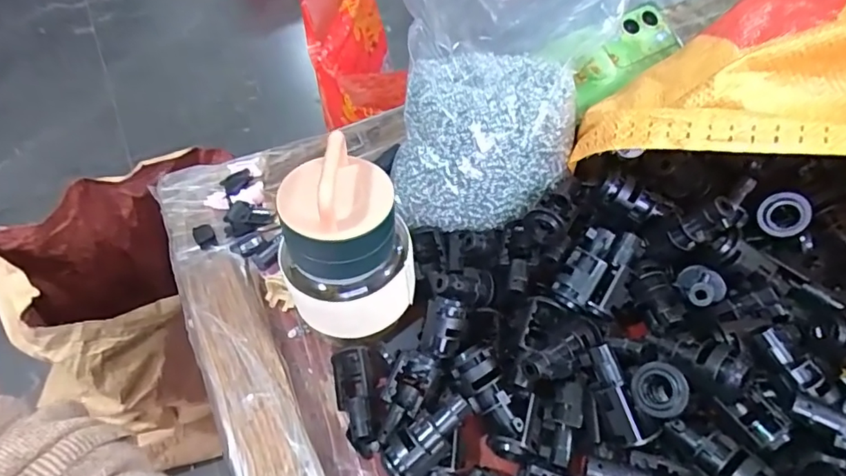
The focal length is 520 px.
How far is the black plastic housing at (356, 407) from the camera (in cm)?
30.7
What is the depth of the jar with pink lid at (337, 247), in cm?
29.2
